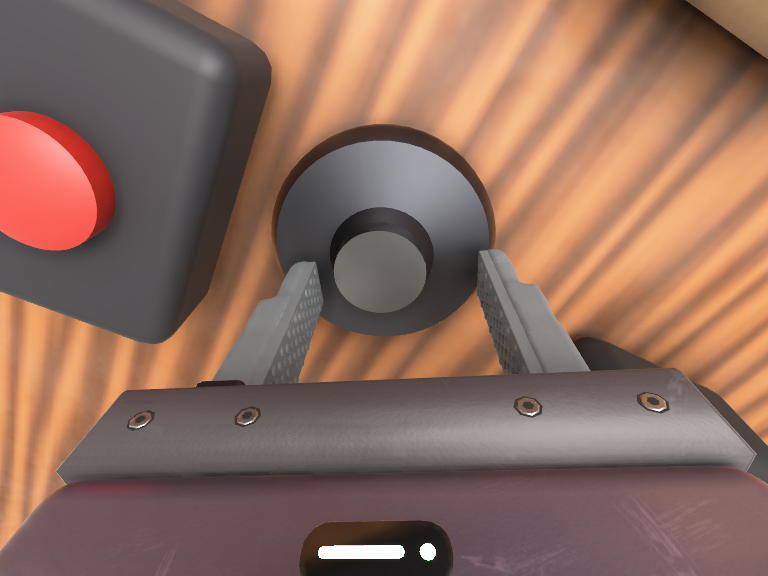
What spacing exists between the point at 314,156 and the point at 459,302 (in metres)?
0.090

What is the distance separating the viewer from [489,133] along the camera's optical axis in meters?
0.159

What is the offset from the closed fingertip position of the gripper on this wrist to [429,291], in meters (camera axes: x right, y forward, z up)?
(0.015, 0.011, -0.006)

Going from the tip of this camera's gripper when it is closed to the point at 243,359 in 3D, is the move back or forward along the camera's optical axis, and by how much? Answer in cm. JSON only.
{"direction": "back", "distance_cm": 5.7}

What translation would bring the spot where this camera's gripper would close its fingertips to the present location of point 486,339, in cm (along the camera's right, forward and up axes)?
(4.9, 4.7, -3.2)

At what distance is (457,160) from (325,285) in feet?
0.252

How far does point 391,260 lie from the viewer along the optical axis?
5.90 inches

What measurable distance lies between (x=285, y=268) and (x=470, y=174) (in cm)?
8.9

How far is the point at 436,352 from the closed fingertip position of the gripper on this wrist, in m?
0.070

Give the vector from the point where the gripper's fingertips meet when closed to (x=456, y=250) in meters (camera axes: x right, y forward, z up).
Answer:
(0.025, 0.002, 0.011)

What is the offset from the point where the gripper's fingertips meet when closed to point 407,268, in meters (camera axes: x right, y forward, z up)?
(0.003, -0.012, 0.003)

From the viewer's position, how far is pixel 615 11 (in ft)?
0.450

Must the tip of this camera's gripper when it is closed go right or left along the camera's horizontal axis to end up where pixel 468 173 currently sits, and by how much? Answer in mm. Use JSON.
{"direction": "right", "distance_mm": 28}

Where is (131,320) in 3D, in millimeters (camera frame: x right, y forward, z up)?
(-96, 150, -12)

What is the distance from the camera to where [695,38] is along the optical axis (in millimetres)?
140

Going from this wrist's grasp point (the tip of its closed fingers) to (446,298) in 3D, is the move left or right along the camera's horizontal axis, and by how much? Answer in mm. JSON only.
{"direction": "right", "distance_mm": 23}

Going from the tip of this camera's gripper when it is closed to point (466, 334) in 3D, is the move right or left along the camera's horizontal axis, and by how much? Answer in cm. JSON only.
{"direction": "right", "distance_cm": 3.8}

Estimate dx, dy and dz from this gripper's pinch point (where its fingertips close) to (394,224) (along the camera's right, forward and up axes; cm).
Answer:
(-0.2, -1.2, 2.0)

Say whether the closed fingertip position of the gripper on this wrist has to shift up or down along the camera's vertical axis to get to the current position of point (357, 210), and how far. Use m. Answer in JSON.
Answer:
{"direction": "up", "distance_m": 0.026}

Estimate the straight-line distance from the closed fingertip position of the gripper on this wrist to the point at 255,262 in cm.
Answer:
7.5
